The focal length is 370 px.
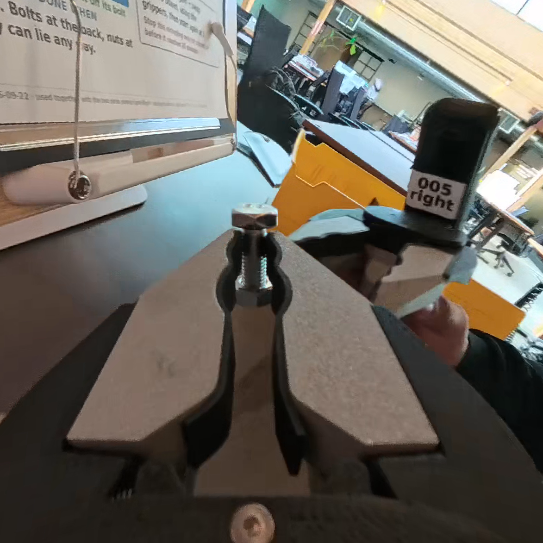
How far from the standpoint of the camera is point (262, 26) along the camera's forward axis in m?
1.964

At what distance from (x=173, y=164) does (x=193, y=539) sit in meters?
0.202

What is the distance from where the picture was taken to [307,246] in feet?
0.707

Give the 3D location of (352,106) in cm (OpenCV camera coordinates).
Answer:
(93.6, -190.7, 430.9)

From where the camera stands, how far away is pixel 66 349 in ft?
0.638

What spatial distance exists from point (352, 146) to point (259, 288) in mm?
1884

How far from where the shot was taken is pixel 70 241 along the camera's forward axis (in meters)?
0.257

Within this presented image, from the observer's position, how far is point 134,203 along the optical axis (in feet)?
1.089

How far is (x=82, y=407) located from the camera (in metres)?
0.069

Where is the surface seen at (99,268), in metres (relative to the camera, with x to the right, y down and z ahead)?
(-0.118, -0.003, 0.252)

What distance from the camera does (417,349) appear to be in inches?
3.30

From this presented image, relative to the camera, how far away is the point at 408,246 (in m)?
0.231

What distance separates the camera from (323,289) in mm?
101

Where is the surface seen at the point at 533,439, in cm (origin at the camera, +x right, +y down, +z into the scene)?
(24.8, 15.8, 36.5)
